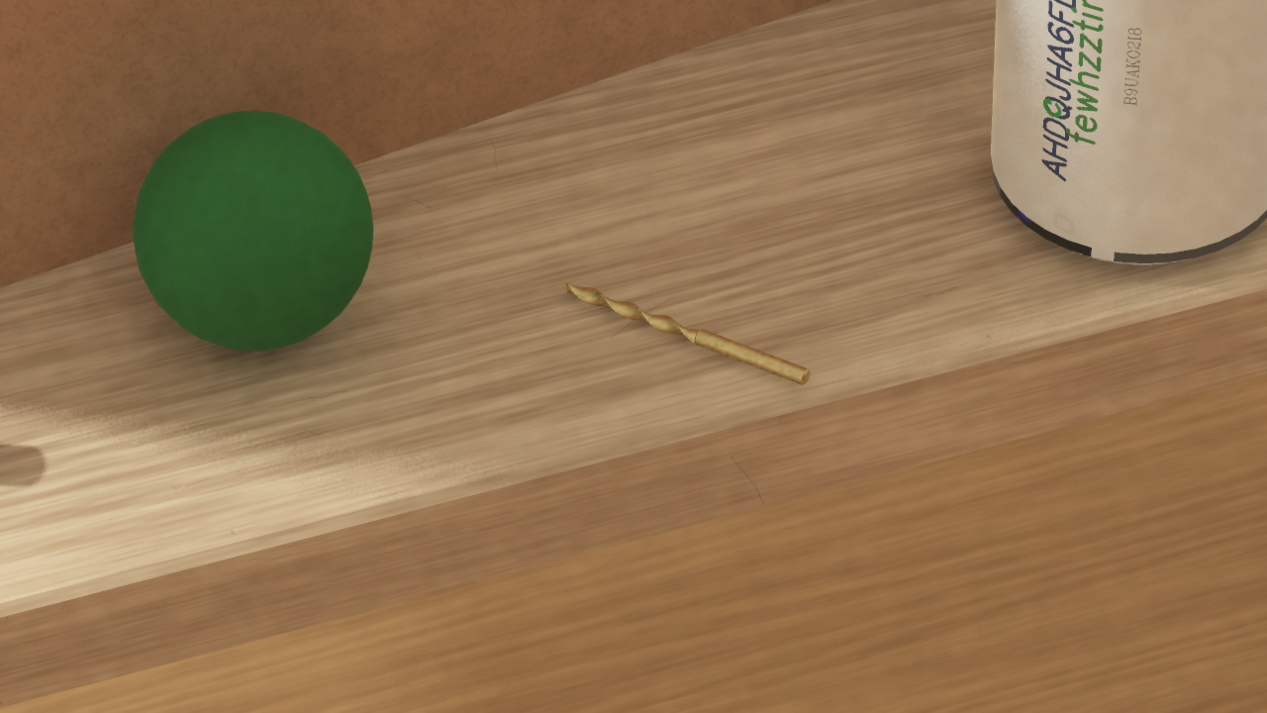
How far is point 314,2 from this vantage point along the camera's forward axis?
36.44 inches

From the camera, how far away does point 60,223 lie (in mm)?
932

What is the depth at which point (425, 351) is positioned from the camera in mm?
917

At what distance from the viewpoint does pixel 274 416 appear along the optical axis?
2.966 ft

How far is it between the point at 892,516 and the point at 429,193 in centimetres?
118.4

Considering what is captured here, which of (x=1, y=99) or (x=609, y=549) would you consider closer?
(x=1, y=99)

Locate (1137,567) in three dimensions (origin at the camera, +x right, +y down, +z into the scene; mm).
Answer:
(245, 103, 2089)

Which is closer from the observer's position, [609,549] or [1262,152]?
[1262,152]

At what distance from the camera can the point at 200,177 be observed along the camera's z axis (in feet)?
2.910

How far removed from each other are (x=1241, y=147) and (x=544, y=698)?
116.5cm

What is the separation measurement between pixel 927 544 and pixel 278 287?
1241mm

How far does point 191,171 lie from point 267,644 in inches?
47.15

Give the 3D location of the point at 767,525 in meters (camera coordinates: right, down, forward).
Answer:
(0.066, 0.083, 2.117)

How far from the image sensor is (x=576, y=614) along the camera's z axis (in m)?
2.078

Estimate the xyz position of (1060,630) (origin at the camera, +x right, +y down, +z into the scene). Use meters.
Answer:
(0.205, 0.131, 2.061)

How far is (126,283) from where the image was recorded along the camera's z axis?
0.935 metres

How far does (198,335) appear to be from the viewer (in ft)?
2.963

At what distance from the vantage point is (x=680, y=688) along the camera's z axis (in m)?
2.042

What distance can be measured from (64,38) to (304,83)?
2.42 inches
